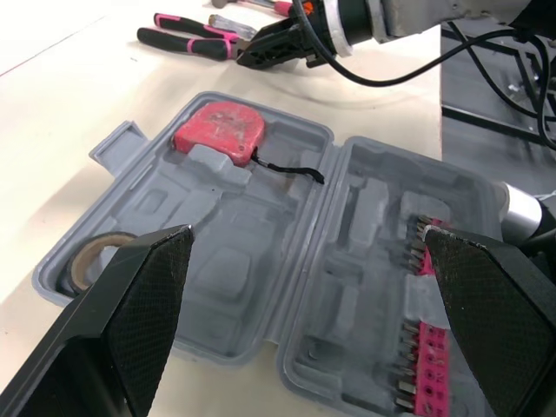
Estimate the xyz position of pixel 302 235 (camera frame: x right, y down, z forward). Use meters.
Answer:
(0.015, 0.017, 0.216)

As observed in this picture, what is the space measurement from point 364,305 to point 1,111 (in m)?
0.32

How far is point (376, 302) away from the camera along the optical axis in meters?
0.20

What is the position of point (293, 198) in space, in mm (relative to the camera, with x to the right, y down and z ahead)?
(10, -7, 239)

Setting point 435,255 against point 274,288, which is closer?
point 435,255

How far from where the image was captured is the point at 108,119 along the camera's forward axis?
0.932ft

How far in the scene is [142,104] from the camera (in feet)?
0.99

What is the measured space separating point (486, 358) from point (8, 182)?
0.923 ft

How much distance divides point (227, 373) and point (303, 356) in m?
0.04

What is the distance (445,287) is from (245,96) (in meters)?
0.28

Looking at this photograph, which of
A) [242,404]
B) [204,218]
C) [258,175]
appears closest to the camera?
[242,404]

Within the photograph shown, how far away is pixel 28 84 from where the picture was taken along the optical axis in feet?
0.99

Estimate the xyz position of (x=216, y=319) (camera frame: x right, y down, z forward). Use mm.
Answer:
(-33, 60, 184)

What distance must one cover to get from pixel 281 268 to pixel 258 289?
1.8 centimetres

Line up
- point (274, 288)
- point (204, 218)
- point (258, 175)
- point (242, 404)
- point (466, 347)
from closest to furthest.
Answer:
1. point (466, 347)
2. point (242, 404)
3. point (274, 288)
4. point (204, 218)
5. point (258, 175)

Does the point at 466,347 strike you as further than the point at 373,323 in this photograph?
No

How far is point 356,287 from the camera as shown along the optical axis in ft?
0.68

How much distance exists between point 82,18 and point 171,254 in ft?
1.44

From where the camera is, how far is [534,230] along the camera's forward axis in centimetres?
35.3

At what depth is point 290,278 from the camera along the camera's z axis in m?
0.20

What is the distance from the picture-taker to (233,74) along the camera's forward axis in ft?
1.15

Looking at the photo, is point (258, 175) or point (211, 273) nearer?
point (211, 273)

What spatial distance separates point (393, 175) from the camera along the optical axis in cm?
27.3
